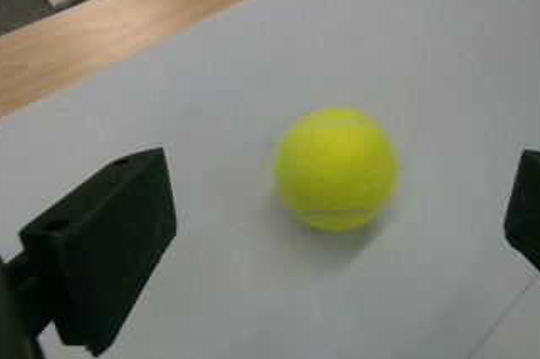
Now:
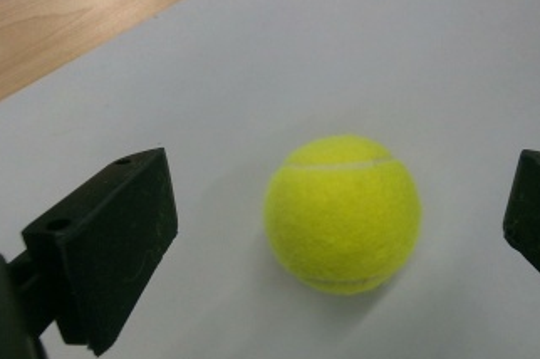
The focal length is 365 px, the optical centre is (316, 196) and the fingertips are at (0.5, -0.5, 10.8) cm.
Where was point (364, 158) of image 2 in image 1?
[352, 118]
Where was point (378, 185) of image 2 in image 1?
[361, 135]
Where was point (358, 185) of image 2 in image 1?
[346, 134]
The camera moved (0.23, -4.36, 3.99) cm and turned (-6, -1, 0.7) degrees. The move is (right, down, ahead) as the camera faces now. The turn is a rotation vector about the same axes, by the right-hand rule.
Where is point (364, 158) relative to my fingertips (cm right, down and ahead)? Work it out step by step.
Same point in image 1: (352, 118)
Lens distortion: small
Without the rotation = (352, 118) rotated by (6, 1, -0.7) degrees = (358, 76)
Disparity in y = 76 - 158 = -82 px
Pixels from centre = 76 - 196 = -120 px
Depth = (focal length × move down - pixels from centre × move ahead) / disparity = (365 × (-4.36) - (-120) × 3.99) / (-82) = (-1591.4 - (-478.8)) / (-82) = -1112.6 / (-82) = 13.6 cm
Right of the camera = (x - centre x) × depth / focal length = (364 - 316) × 13.6 / 365 = 1.8 cm
Down from the camera = (y - centre y) × depth / focal length = (158 - 196) × 13.6 / 365 = -1.4 cm
From the fingertips = (right, down, depth) - fingertips = (1.8, -1.4, 13.6) - (0.5, -0.5, 10.8) = (1.3, -0.9, 2.8) cm
Between the fingers? no
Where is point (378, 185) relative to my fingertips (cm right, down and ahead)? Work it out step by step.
Same point in image 1: (361, 135)
Lens distortion: small
Without the rotation = (361, 135) rotated by (6, 1, -0.7) degrees = (368, 94)
Disparity in y = 94 - 185 = -91 px
Pixels from centre = 94 - 196 = -102 px
Depth = (focal length × move down - pixels from centre × move ahead) / disparity = (365 × (-4.36) - (-102) × 3.99) / (-91) = (-1591.4 - (-406.98)) / (-91) = -1184.42 / (-91) = 13.0 cm
Right of the camera = (x - centre x) × depth / focal length = (378 - 316) × 13.0 / 365 = 2.2 cm
Down from the camera = (y - centre y) × depth / focal length = (185 - 196) × 13.0 / 365 = -0.4 cm
From the fingertips = (right, down, depth) - fingertips = (2.2, -0.4, 13.0) - (0.5, -0.5, 10.8) = (1.7, 0.1, 2.2) cm
Between the fingers? no
